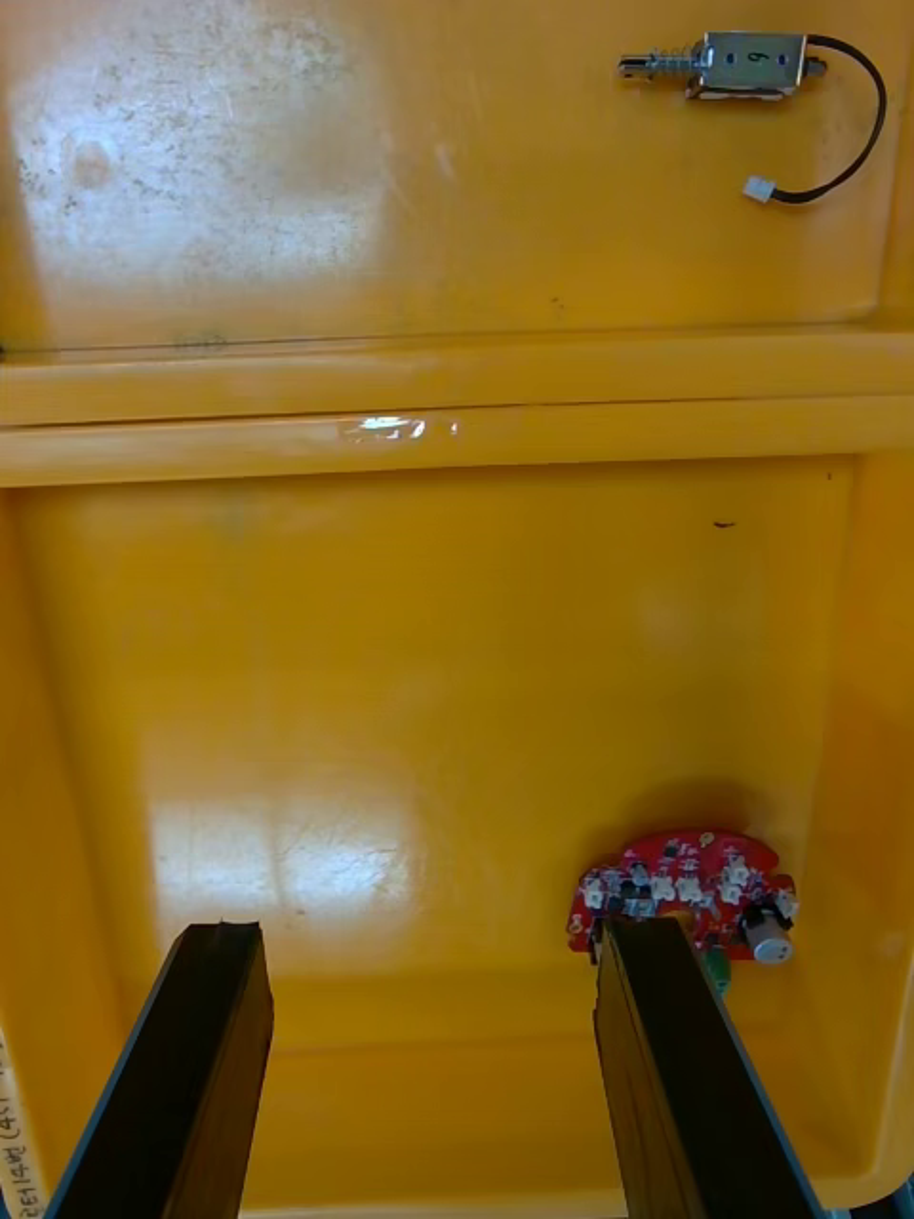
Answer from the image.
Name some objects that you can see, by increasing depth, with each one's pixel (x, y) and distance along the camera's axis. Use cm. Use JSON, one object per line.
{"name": "yellow plastic bin", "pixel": [456, 456], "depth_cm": 19.7}
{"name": "red circuit board", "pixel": [709, 877], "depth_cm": 29.9}

